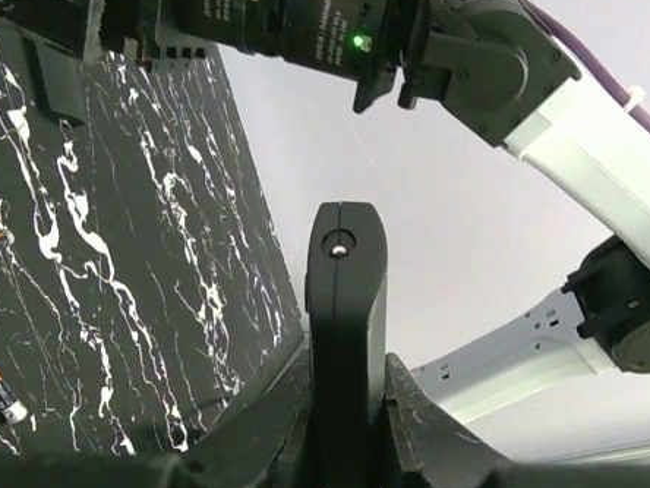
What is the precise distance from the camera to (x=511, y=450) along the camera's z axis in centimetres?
85.9

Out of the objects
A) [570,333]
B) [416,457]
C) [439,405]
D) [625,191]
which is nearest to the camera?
[416,457]

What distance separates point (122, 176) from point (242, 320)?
8.19 inches

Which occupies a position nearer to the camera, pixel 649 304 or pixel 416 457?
pixel 416 457

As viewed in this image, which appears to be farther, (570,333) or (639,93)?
(570,333)

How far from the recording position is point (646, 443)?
81.1 centimetres

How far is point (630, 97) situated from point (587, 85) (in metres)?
0.049

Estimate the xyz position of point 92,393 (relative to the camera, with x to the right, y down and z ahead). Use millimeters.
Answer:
(-144, 93, 354)

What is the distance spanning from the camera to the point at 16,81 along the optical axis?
0.371 m

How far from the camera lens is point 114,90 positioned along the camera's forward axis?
48.3cm

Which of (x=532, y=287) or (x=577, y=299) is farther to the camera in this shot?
(x=532, y=287)

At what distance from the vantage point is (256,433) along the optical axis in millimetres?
89

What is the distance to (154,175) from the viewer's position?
50.7 centimetres

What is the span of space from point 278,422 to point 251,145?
0.717m

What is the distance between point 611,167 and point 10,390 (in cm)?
34.7

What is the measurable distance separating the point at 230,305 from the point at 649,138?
403mm

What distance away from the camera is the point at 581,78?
29.6 cm

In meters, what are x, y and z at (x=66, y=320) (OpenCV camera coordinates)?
(-0.157, 0.047, 0.352)

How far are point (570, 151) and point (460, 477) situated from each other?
28.7cm

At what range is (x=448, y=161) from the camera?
0.793m

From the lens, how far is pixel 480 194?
792mm

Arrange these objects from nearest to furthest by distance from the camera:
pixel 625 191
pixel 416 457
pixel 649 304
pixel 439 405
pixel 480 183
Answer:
pixel 416 457 → pixel 625 191 → pixel 649 304 → pixel 439 405 → pixel 480 183

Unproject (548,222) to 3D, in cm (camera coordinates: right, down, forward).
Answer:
(31.0, -3.0, 78.0)
